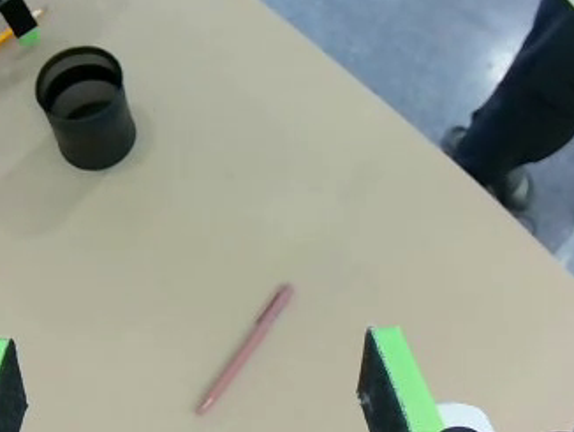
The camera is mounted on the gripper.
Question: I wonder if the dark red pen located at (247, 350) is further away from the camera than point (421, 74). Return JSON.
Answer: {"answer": false}

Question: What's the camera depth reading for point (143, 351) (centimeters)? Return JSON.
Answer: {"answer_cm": 55.2}

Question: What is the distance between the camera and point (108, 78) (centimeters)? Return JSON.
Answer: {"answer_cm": 57.0}

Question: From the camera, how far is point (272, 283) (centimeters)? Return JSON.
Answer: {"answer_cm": 58.9}

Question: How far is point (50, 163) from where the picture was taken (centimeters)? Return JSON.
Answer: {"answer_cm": 61.3}

